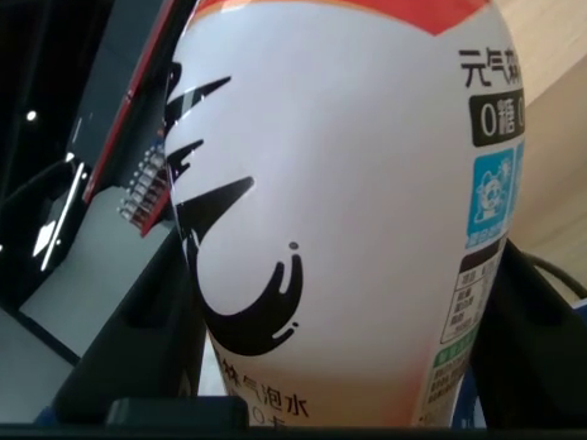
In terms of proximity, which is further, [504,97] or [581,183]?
[581,183]

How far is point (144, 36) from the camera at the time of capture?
73.70 inches

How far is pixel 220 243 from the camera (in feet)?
0.24

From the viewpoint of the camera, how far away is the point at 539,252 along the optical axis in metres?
0.27

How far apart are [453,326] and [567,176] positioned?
27.4 cm

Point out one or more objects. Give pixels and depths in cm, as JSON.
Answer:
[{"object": "label", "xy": [339, 206], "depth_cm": 6.6}]

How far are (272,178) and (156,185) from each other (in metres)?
2.12

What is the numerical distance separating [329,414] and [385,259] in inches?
1.35

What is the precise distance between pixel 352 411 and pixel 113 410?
0.140ft

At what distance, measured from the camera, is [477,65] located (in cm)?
6.5

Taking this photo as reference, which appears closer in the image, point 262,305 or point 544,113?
point 262,305

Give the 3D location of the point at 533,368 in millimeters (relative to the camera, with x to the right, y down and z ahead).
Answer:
(41, 26, 72)

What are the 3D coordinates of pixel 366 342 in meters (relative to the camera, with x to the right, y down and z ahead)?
(0.013, 0.022, 0.075)

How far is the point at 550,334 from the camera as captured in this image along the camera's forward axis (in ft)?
0.26

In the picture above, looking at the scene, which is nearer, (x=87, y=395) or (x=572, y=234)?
(x=87, y=395)

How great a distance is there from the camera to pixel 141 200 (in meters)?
2.12

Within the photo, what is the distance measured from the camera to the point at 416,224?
0.223 feet

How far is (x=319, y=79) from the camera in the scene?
2.47 inches
